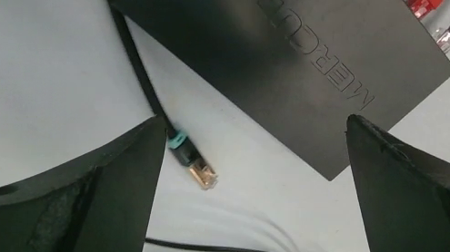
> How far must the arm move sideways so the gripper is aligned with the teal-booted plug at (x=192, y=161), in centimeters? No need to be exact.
About 4 centimeters to the left.
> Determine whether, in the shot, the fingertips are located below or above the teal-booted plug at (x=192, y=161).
In the shot, the fingertips are above the teal-booted plug at (x=192, y=161).
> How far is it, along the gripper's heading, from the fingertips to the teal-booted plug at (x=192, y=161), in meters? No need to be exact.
0.02 meters forward.
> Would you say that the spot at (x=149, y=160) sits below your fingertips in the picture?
Yes.
